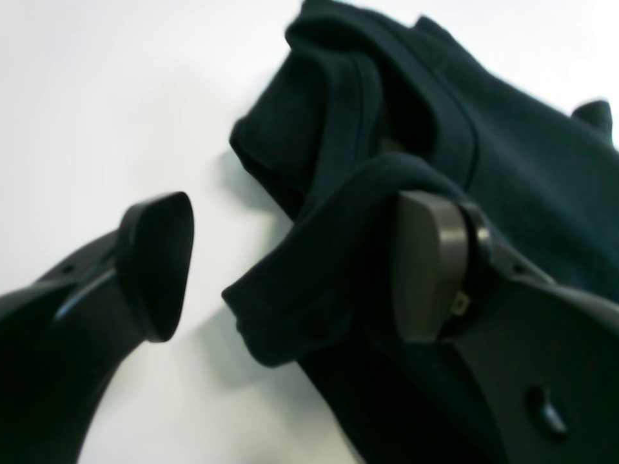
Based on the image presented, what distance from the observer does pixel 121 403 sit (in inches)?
7.05

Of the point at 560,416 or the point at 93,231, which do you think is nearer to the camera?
the point at 560,416

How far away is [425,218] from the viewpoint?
8.0 centimetres

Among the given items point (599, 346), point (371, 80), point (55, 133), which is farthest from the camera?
point (55, 133)

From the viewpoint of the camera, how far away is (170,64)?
0.851 feet

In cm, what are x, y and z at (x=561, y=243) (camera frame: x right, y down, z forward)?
(12.0, 0.6, 17.0)

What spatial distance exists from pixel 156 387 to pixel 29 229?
0.13 metres

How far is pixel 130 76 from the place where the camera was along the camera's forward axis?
10.06 inches

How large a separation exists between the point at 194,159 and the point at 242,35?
4.42 inches

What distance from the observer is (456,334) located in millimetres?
84

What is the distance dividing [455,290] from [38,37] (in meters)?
0.36

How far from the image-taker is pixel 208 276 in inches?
7.98

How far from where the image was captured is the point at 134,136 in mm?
237

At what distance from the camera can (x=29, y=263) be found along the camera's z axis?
20.5cm

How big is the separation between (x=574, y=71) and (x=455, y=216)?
26.9 cm

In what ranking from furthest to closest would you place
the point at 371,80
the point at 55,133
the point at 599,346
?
the point at 55,133, the point at 371,80, the point at 599,346

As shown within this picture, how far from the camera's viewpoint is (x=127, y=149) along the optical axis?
0.23 m

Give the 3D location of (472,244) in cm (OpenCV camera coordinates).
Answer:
(3.4, 0.3, 7.5)

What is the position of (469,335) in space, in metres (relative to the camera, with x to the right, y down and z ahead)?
(0.036, 0.024, 0.081)

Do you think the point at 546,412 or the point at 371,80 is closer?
the point at 546,412

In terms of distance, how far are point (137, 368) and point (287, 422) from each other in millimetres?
85

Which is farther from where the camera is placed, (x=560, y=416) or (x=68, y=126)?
(x=68, y=126)

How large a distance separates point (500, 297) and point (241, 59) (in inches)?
9.94
